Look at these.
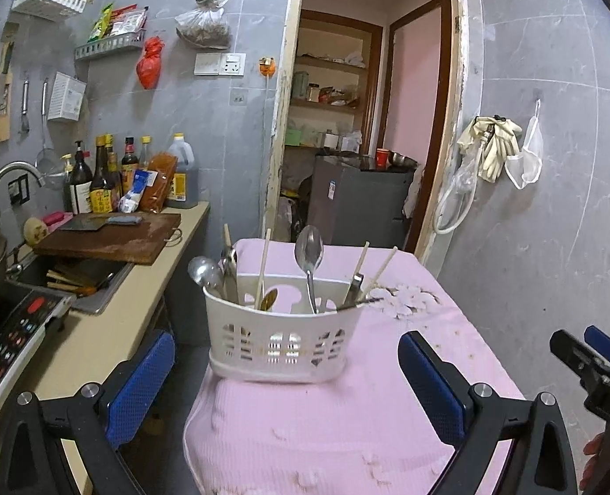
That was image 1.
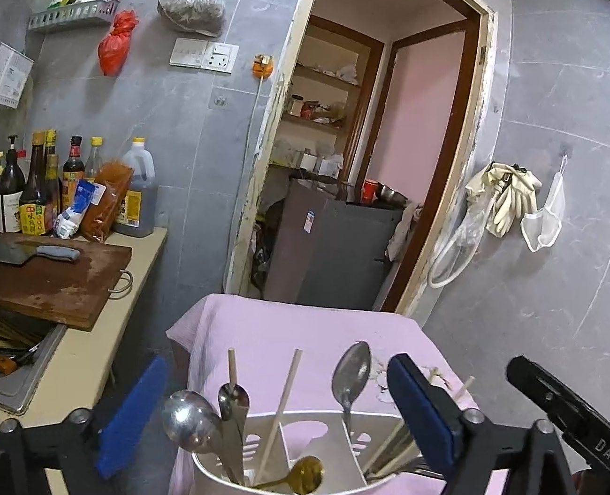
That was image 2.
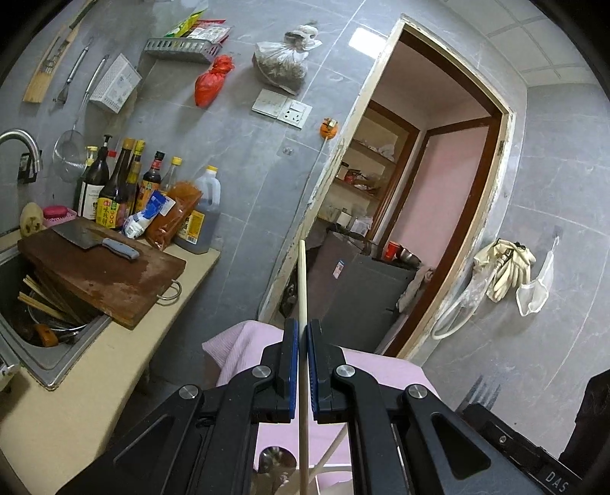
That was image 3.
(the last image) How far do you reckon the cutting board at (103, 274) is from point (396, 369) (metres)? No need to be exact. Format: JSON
{"estimate_m": 0.66}
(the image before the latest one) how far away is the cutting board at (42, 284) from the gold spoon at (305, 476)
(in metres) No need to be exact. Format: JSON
{"estimate_m": 0.47}
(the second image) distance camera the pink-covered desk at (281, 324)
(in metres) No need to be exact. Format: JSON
{"estimate_m": 0.49}
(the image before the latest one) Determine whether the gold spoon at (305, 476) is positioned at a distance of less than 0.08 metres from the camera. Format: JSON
{"estimate": false}
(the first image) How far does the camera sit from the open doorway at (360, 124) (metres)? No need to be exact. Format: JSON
{"estimate_m": 2.09}
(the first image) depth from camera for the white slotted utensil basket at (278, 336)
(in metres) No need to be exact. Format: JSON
{"estimate_m": 0.28}
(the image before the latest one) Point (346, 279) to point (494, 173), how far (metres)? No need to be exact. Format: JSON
{"estimate_m": 0.88}
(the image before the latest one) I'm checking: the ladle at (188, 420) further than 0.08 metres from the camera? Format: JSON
{"estimate": true}
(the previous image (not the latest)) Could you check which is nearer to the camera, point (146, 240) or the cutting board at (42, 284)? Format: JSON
{"estimate": "cutting board at (42, 284)"}
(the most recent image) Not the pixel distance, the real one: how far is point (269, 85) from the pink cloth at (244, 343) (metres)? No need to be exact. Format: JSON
{"estimate_m": 0.71}
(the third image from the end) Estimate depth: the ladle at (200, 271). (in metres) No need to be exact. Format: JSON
{"estimate_m": 0.29}
